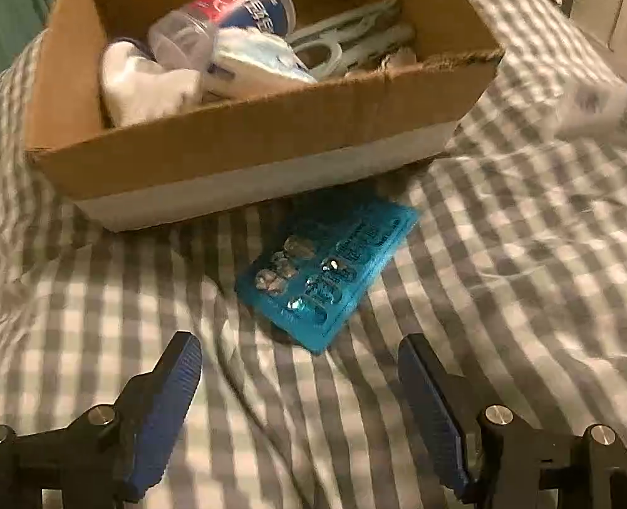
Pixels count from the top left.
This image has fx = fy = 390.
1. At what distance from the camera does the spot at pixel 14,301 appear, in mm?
172 mm
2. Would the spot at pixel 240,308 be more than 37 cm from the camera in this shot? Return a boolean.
False
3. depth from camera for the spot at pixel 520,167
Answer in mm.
188 mm
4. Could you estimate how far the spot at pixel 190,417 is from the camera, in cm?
14.2 cm
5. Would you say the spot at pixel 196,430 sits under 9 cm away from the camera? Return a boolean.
False
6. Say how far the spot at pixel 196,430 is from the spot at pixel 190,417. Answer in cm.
0.6 cm
